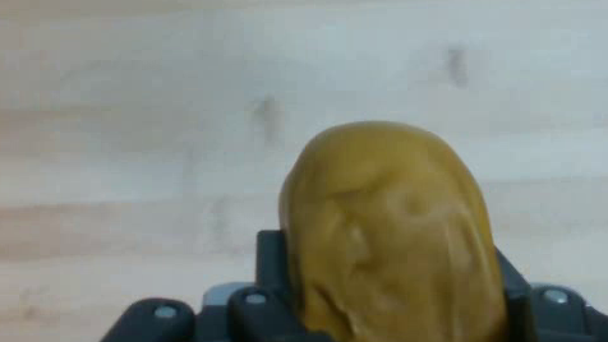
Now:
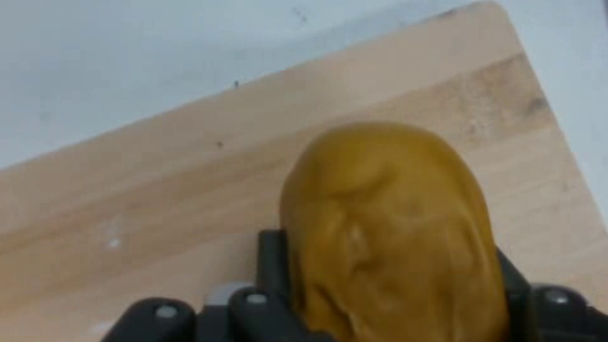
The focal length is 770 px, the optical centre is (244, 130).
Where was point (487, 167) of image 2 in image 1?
[578, 4]
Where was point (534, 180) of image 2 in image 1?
[606, 19]
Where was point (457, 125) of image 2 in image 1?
out of view
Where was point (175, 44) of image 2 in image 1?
out of view
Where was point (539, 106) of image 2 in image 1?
out of view
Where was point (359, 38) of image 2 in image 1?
out of view
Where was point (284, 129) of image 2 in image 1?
out of view
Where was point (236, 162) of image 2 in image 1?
out of view
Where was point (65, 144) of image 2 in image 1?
out of view
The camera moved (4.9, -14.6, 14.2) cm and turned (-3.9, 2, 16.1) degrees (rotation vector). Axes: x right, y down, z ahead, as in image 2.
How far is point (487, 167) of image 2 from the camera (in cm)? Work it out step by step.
Match in image 1: (578, 4)
Lens distortion: small
With the camera's turn undone = (578, 4) rotated by (3.9, -2, -16.1) degrees = (497, -133)
Disparity in y = -133 - 167 = -300 px
Pixels from centre = -133 - 130 = -263 px
Depth = (focal length · move down - pixels from centre · move ahead) / disparity = (770 · (-14.6) - (-263) · 14.2) / (-300) = (-11242 - (-3734.6)) / (-300) = -7507.4 / (-300) = 25.0 cm
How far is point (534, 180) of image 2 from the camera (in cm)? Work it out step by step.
Match in image 1: (606, 19)
Lens distortion: small
With the camera's turn undone = (606, 19) rotated by (3.9, -2, -16.1) degrees = (528, -125)
Disparity in y = -125 - 180 = -305 px
Pixels from centre = -125 - 130 = -255 px
Depth = (focal length · move down - pixels from centre · move ahead) / disparity = (770 · (-14.6) - (-255) · 14.2) / (-305) = (-11242 - (-3621)) / (-305) = -7621 / (-305) = 25.0 cm
